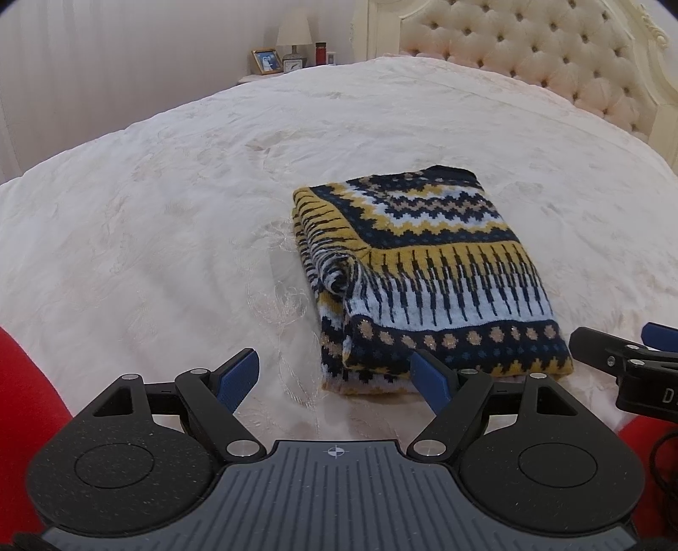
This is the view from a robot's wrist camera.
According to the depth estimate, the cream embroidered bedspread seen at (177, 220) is 37.7 cm from the camera.
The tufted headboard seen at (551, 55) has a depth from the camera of 78.8 cm.
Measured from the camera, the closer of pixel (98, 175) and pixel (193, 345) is pixel (193, 345).
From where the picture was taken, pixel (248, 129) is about 58.1 cm away.
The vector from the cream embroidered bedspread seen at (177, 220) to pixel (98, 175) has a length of 28.3 cm.
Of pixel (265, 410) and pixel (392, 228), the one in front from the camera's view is pixel (265, 410).
